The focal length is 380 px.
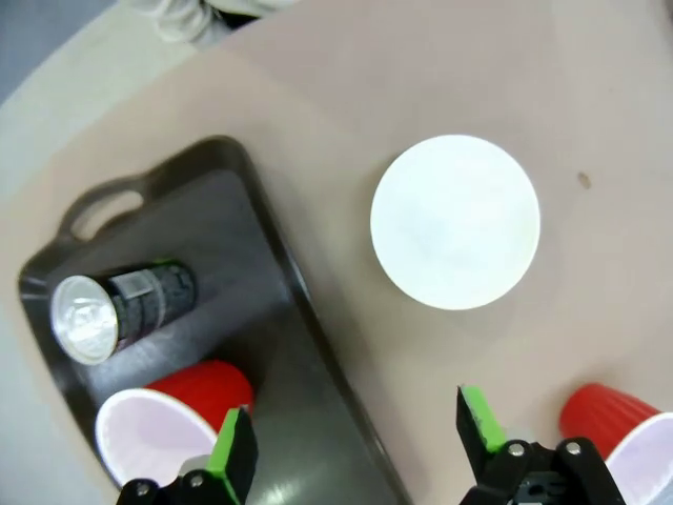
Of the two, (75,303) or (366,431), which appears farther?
(366,431)

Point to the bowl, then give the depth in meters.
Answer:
[455,222], 0.249 meters

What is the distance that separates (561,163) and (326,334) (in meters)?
0.242

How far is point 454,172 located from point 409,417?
0.200 meters

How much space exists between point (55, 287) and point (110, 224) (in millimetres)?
88

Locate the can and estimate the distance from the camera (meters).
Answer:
[116, 310], 0.180 meters

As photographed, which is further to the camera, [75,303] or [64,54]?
[64,54]

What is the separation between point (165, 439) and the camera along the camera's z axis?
250 mm

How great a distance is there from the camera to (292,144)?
0.270 metres

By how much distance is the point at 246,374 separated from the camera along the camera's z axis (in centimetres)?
28.8

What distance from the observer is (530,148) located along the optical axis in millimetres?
272

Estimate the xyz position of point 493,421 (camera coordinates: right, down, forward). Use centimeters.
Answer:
(5.1, 4.9, 10.2)

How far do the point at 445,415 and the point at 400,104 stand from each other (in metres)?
0.255

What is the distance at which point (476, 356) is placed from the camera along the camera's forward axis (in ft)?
0.970

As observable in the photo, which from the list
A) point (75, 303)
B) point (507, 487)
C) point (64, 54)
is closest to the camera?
point (507, 487)

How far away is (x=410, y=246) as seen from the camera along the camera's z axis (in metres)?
0.249

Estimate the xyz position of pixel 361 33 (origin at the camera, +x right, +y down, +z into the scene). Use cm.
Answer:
(2.5, -17.5, 25.7)

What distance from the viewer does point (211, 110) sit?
27.0cm

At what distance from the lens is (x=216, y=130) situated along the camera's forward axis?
271 mm
